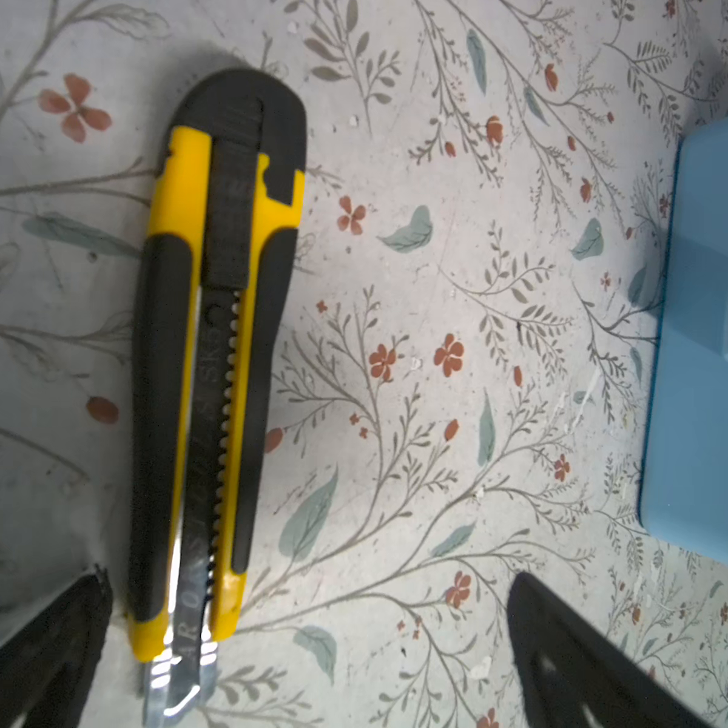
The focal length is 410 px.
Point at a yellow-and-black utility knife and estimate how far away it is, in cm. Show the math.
Location: (229, 193)
Endpoints: (134, 387), (267, 408)
Size in pixels = sqrt((267 - 134)**2 + (408 - 387)**2) = 135 px
Real size ~ 3.4 cm
Depth = focal length * real size / size in pixels = 410 * 3.4 / 135 = 10.3 cm
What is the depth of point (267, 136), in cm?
10.6
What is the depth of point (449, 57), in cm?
16.2
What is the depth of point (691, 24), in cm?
27.0
